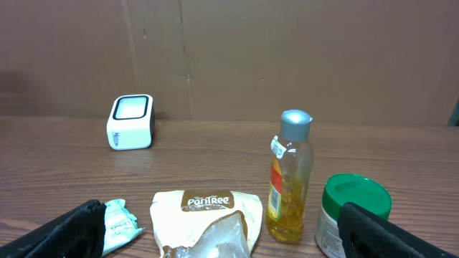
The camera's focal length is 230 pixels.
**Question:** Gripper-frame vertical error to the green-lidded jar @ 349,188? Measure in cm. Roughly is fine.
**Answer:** down by 10cm

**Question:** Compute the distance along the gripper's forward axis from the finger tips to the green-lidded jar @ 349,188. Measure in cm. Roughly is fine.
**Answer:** 13cm

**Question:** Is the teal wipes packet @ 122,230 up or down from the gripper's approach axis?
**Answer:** down

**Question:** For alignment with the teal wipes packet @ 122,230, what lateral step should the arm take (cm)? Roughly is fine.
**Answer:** left by 13cm

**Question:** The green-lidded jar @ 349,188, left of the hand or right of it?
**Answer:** right

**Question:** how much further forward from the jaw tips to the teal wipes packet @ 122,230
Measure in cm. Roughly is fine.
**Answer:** 14cm

